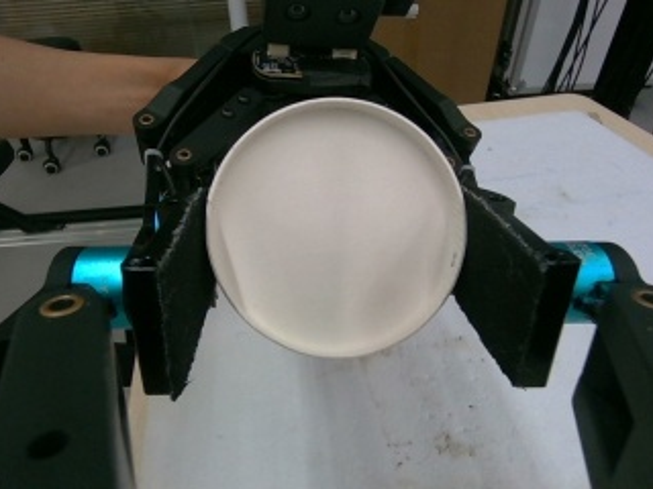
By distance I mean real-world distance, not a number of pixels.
**Question:** How far is the point at (278, 310) located from the point at (325, 457)?
**Answer:** About 18.4cm.

**Question:** Checking: how far is the point at (325, 457) from my camera right now?
**Answer:** Its depth is about 24.8cm.

**Question:** Let me know the depth of the point at (541, 412).
**Answer:** 26.9cm.

**Question:** Need the camera-distance difference: the point at (237, 390) minus the point at (531, 274).
**Answer:** Roughly 20.4cm farther from the camera.

**Question:** How far does the point at (141, 420) lie from the point of view of this shot?
**Answer:** The point at (141, 420) sits about 26.6cm away.

**Question:** Based on this photo, what's the distance between the point at (141, 420) and the point at (531, 274)?
**Answer:** Close to 26.1cm.

**Question:** Give the depth of the point at (378, 439) relative to the camera.
**Answer:** 25.7cm or so.

